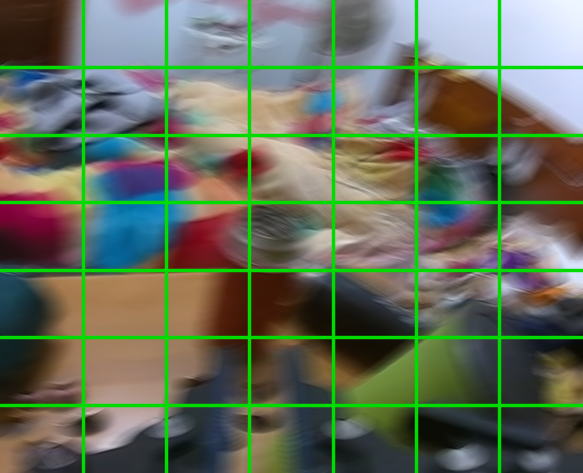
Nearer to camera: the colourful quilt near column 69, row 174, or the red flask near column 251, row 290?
It looks like the red flask is nearer.
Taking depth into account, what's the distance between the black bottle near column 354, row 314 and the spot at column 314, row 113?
Looks like 84.4 cm.
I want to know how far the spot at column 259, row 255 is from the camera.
I'd estimate 24.7 cm.
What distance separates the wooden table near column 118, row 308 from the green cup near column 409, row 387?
roughly 27.3 cm
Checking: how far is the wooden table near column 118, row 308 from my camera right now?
31.1 cm, roughly.
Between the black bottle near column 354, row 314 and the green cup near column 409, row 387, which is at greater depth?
the black bottle
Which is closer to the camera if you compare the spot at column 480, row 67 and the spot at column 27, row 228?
The spot at column 27, row 228 is the nearer one.
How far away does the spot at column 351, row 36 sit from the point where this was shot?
I'd say 171.9 cm.
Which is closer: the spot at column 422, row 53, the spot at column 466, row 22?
The nearer one is the spot at column 466, row 22.
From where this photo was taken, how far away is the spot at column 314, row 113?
That's 105.7 cm.
